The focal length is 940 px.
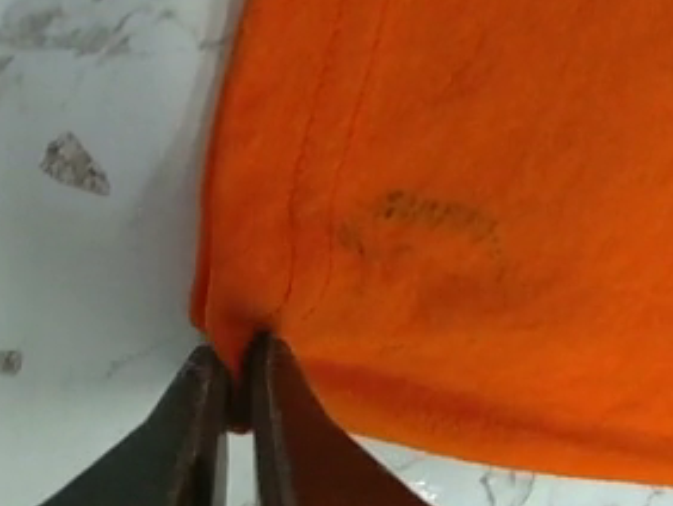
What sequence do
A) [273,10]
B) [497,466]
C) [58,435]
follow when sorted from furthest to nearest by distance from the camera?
[497,466] > [58,435] > [273,10]

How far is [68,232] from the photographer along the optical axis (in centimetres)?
13.3

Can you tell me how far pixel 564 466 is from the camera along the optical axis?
7.21 inches

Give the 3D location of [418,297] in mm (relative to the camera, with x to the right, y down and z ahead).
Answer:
(13, 7, 155)

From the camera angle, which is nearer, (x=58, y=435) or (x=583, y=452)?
(x=58, y=435)

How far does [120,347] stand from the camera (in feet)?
0.472

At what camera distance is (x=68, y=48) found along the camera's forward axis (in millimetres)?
121

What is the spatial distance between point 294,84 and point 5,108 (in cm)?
4.0

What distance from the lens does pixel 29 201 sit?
0.422 ft

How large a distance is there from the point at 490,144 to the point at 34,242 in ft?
0.231

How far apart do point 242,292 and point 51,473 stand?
0.045 meters

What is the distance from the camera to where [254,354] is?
139 mm

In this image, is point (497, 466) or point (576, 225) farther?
point (497, 466)

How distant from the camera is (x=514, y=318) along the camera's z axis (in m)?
0.163

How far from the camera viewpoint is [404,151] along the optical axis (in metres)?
0.143

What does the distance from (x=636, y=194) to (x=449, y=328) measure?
0.038 metres

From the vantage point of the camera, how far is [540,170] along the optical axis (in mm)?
152

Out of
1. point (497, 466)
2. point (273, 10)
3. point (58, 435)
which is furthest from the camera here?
point (497, 466)

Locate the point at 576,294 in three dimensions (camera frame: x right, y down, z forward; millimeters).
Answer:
(41, 7, 165)

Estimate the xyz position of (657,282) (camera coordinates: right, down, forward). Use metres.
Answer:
(0.056, 0.005, 0.169)

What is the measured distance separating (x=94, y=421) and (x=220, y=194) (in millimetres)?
44

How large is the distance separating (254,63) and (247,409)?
0.174 feet
